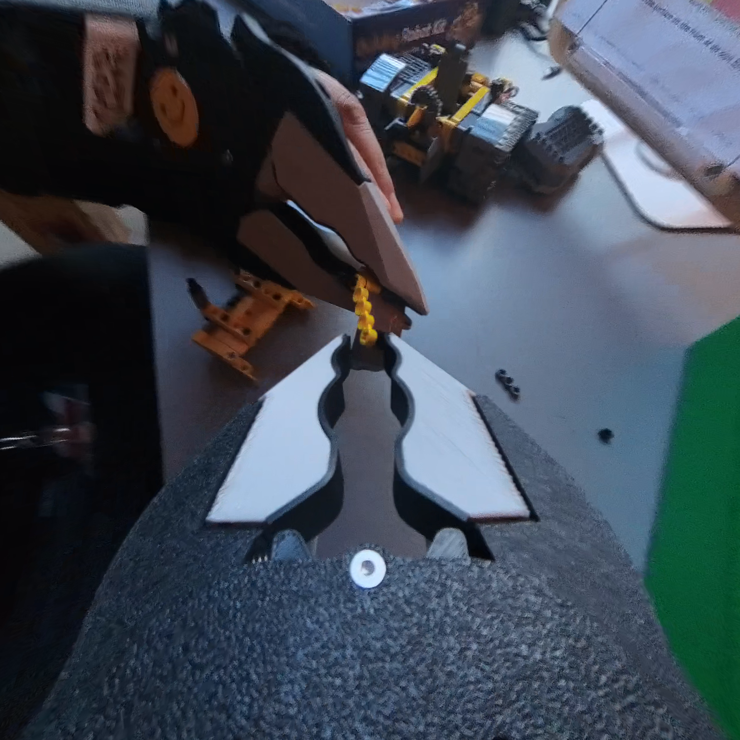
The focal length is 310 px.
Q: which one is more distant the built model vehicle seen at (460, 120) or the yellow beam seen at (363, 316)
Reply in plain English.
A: My answer is the built model vehicle.
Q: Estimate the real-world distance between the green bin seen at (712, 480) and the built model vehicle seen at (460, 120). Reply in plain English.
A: approx 12.3 inches
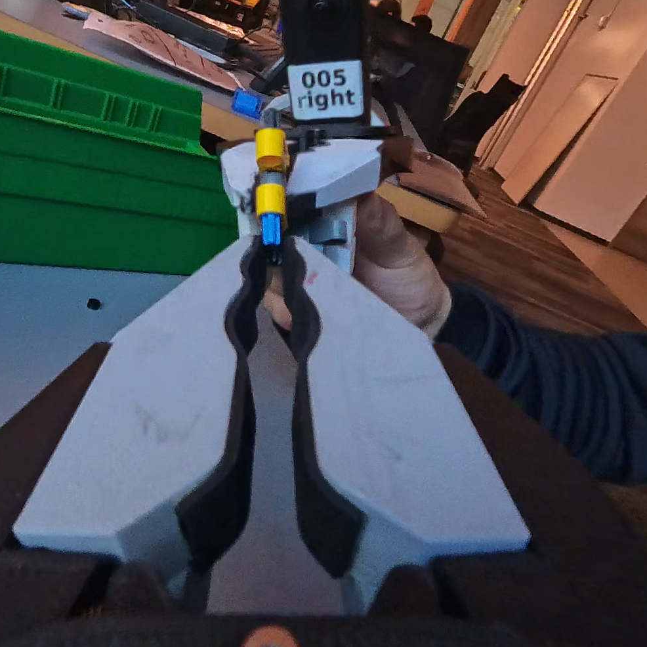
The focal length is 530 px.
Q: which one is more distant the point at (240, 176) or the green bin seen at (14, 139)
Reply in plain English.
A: My answer is the green bin seen at (14, 139).
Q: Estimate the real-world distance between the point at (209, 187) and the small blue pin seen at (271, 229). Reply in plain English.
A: approx 9.5 inches
